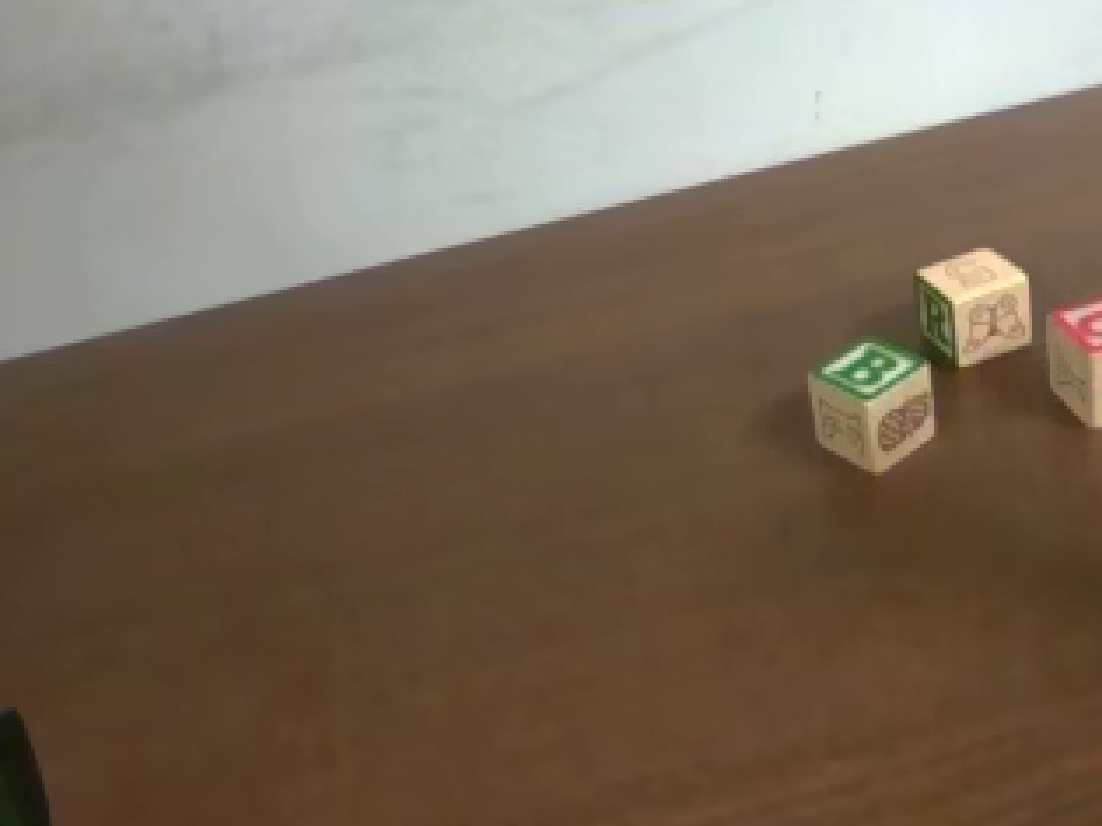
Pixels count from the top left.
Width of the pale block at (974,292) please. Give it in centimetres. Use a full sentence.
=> The true width of the pale block at (974,292) is 4 centimetres.
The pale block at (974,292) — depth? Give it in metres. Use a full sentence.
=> Relative to the camera, the pale block at (974,292) sits at a depth of 0.41 metres.
